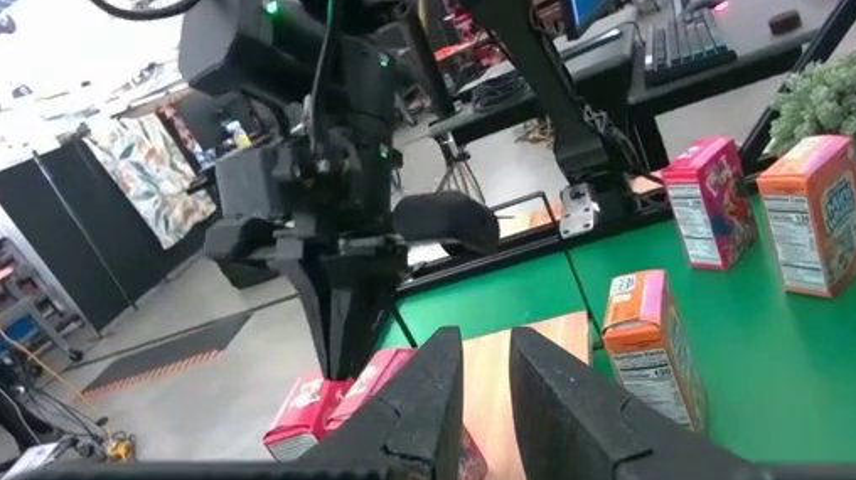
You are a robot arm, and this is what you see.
From where this photo was taken, how far away is the red box @ (x=703, y=174)? [millimeters]
541 mm
What width must the gripper clear to close on the red box @ (x=703, y=174)? [millimeters]
81 mm
What would a ruler say the red box @ (x=703, y=174) is, lengthwise? [millimeters]
135 mm
